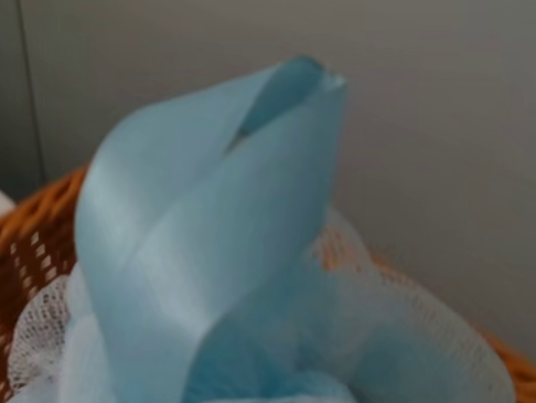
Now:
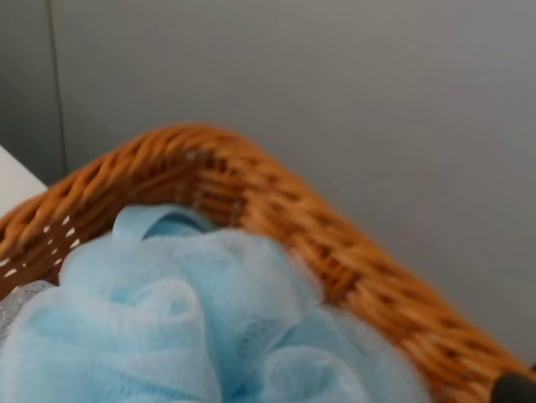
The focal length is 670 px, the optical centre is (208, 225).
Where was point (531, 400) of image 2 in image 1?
on the gripper
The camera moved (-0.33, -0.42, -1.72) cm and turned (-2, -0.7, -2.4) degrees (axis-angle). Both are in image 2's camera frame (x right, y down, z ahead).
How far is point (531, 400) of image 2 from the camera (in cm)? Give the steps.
In image 1: it moves with the camera, so can't triangulate
Depth ≈ 11.5 cm
